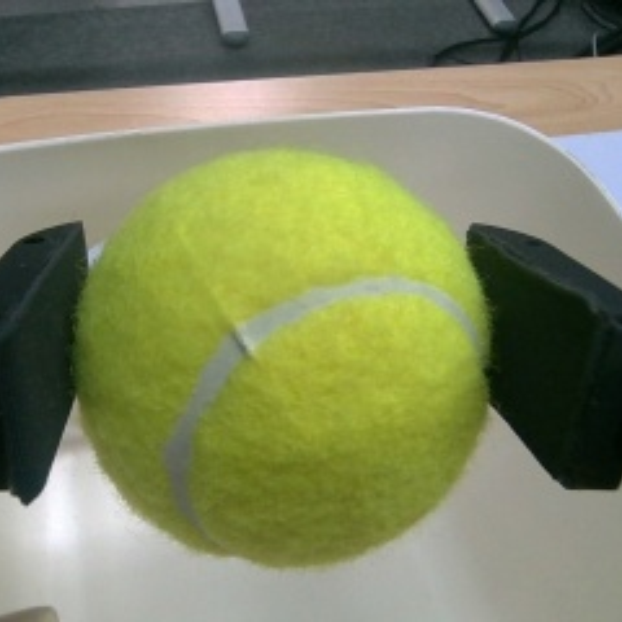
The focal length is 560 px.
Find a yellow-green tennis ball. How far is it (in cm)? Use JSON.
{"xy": [281, 345], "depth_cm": 5.9}
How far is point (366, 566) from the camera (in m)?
0.221
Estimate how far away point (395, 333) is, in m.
0.062
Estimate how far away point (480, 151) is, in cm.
15.7
